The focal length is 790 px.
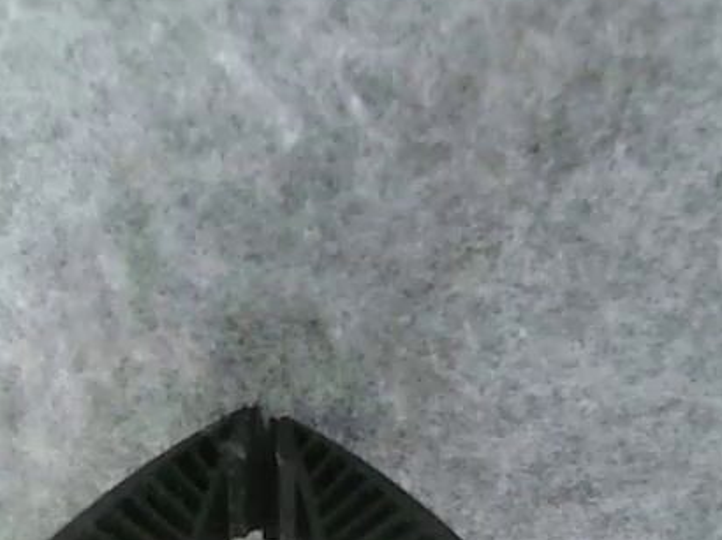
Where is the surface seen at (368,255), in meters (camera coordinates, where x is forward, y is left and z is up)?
(0.119, -0.001, 0.002)

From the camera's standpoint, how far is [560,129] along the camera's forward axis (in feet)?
0.386

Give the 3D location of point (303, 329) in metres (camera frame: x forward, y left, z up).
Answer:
(0.121, 0.009, -0.009)

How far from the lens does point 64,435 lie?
0.122m

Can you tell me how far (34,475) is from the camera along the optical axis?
123 millimetres

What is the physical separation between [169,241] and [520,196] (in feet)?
0.172

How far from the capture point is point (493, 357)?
124 millimetres

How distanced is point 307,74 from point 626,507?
85 mm

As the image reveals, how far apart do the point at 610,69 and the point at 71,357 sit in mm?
90

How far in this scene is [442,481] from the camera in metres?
0.127

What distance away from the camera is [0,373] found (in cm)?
12.0

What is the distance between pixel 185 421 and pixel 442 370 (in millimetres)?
41

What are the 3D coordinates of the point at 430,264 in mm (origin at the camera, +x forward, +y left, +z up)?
(120, -10, 1)

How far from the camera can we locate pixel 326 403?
4.85 inches

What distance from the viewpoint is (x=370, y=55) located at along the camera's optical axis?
0.114 meters

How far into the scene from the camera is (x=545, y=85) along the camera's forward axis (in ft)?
0.382

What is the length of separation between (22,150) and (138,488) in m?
0.052

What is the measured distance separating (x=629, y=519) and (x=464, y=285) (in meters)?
0.049
